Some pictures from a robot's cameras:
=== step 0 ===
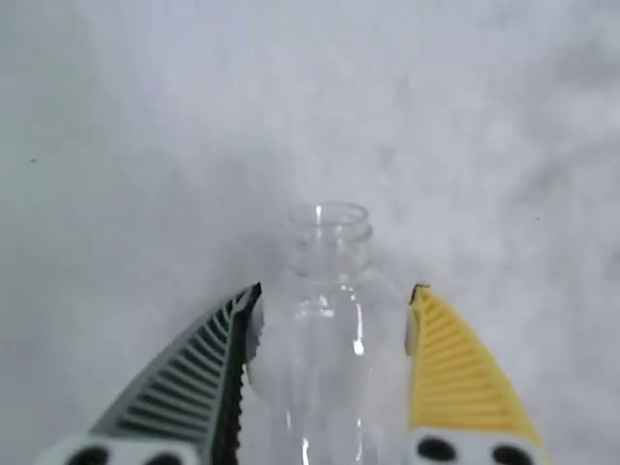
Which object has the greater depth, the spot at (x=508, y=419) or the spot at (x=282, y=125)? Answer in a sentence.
The spot at (x=282, y=125) lies farther out.
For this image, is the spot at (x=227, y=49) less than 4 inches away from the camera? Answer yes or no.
No.
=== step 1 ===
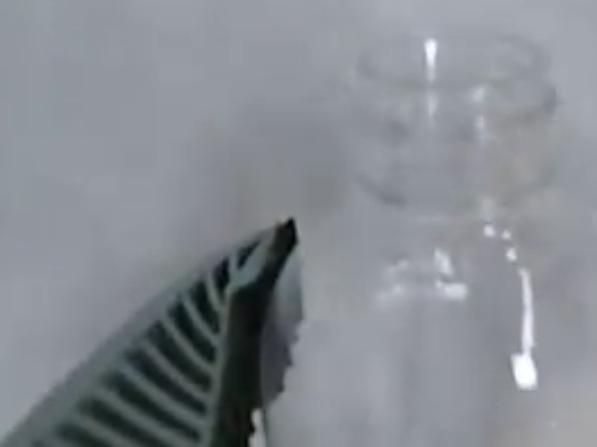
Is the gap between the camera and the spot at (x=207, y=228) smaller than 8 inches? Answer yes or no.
Yes.
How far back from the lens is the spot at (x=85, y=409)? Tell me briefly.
Depth: 4.3 inches.
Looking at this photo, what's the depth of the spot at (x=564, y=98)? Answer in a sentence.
It's roughly 5.3 inches from the lens.
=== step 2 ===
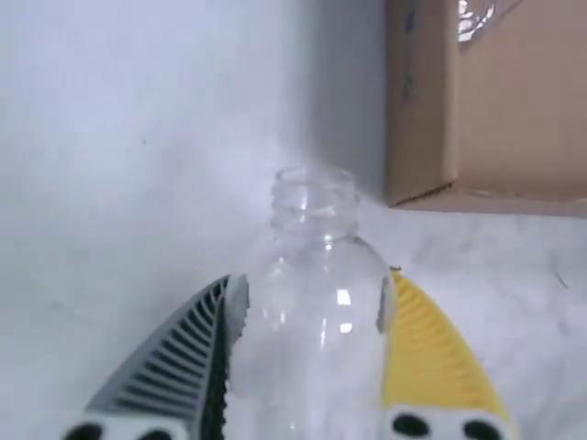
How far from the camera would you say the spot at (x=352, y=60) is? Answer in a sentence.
The depth is 7.2 inches.
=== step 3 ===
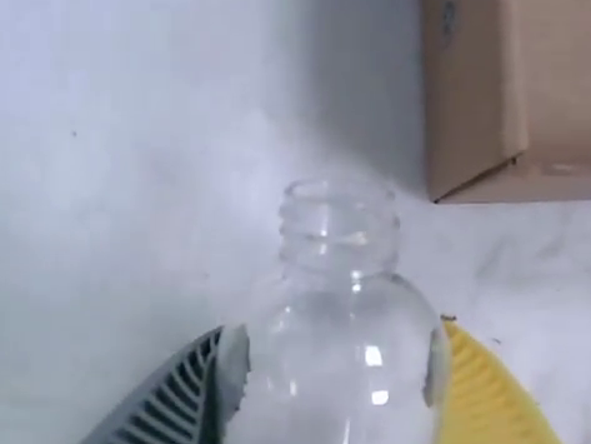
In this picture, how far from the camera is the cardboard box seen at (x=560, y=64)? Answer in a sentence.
The depth is 6.6 inches.
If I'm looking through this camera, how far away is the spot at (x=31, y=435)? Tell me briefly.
Roughly 5.7 inches.
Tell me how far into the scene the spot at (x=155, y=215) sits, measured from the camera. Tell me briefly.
Somewhere near 6.1 inches.
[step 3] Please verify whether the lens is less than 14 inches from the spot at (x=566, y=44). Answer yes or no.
Yes.
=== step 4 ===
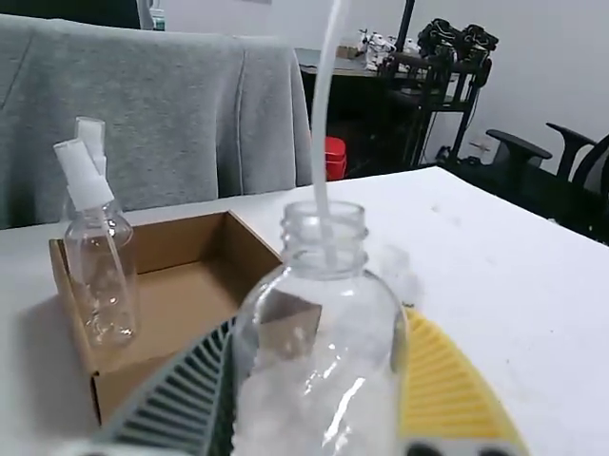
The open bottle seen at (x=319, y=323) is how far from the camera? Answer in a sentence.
The depth is 4.1 inches.
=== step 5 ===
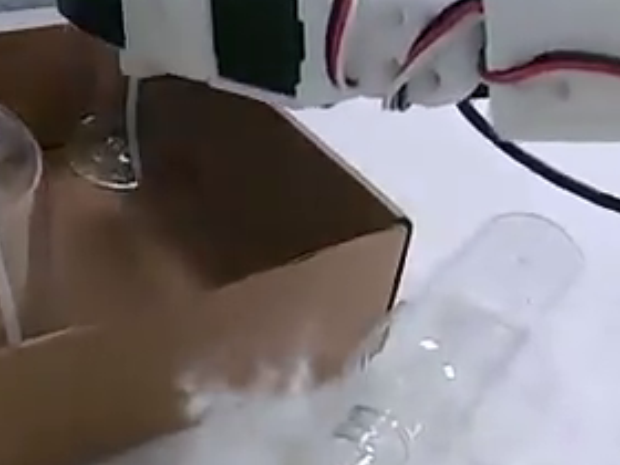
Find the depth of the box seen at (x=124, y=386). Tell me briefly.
About 10.0 inches from the camera.
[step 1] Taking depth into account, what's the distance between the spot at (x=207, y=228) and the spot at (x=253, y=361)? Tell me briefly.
About 1.2 inches apart.
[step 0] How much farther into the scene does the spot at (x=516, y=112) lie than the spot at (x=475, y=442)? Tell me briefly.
Roughly 2.2 inches farther from the camera.
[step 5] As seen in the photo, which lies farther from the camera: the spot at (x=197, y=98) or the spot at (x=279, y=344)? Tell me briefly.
Looks like the spot at (x=197, y=98).
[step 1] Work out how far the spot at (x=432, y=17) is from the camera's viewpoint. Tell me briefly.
5.3 inches, roughly.
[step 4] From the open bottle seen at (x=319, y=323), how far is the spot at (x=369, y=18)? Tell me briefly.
Somewhere around 102.9 inches.
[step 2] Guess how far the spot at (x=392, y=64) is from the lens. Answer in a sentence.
Its depth is about 6.8 inches.
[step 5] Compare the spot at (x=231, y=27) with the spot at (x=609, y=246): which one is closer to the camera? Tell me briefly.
The spot at (x=231, y=27), it seems.
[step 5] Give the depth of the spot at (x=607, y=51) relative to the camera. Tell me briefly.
About 7.7 inches from the camera.
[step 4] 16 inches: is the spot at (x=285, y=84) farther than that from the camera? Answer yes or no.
Yes.
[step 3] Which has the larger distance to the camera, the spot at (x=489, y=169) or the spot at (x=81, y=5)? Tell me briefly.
Probably the spot at (x=81, y=5).
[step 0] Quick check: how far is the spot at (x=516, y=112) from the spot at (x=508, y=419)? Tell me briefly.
Close to 3.5 inches.
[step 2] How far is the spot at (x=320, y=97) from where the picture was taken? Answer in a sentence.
The spot at (x=320, y=97) sits about 7.0 inches away.
